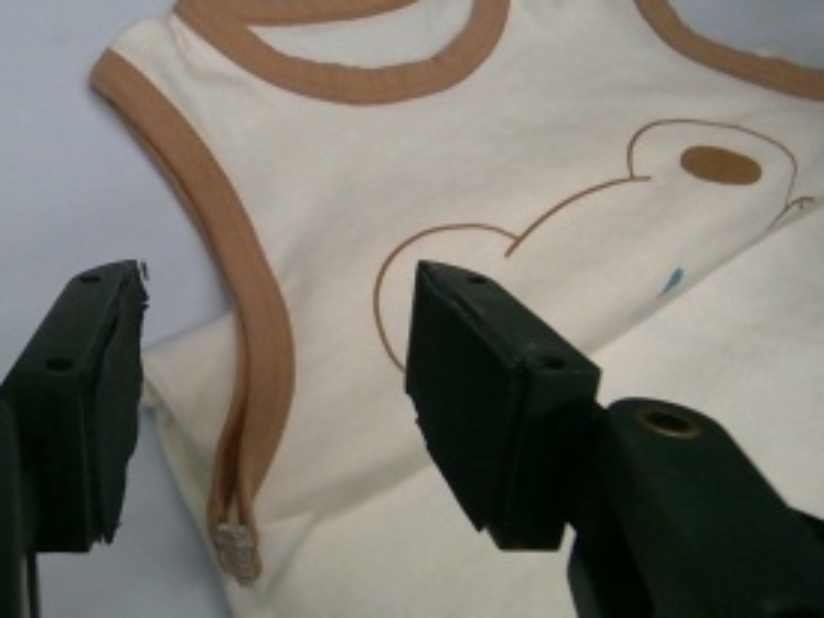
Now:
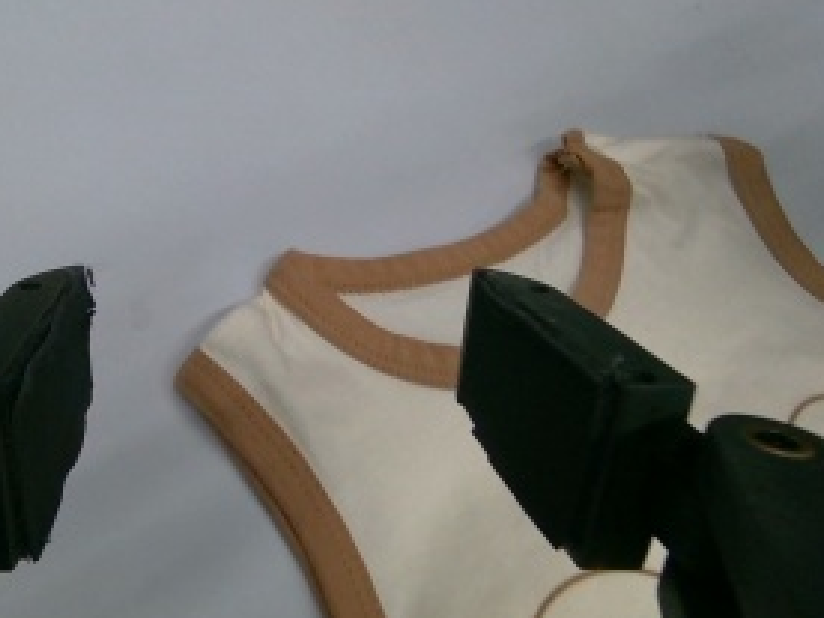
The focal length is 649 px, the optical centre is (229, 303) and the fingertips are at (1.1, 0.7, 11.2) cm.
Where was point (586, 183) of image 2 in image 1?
out of view
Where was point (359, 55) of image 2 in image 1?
out of view
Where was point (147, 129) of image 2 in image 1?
out of view
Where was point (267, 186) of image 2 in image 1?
out of view
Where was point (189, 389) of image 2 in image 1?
[98, 80]
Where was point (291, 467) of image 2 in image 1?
[182, 136]
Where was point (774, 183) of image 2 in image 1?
out of view
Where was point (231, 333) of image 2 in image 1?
[139, 37]
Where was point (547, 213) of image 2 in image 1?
out of view
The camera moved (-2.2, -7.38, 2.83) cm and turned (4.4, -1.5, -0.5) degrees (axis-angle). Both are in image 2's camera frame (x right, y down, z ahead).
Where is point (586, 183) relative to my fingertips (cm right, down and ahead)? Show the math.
Match in image 1: out of view, so can't triangulate
Depth ≈ 22.3 cm
Right of the camera ≈ 12.4 cm
Down from the camera ≈ -4.2 cm
Offset = (right, down, depth) - fingertips = (12.4, -4.2, 22.3) - (1.1, 0.7, 11.2) = (11.3, -4.9, 11.1) cm
Would the fingertips close on that exact spot? no
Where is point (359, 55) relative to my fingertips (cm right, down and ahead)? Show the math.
Match in image 1: out of view, so can't triangulate
Depth ≈ 24.0 cm
Right of the camera = (x - centre x) * depth / focal length = (359 - 229) * 24.0 / 649 = 4.8 cm
Down from the camera = (y - centre y) * depth / focal length = (55 - 303) * 24.0 / 649 = -9.2 cm
Offset = (right, down, depth) - fingertips = (4.8, -9.2, 24.0) - (1.1, 0.7, 11.2) = (3.7, -9.9, 12.8) cm
Would the fingertips close on that exact spot? no
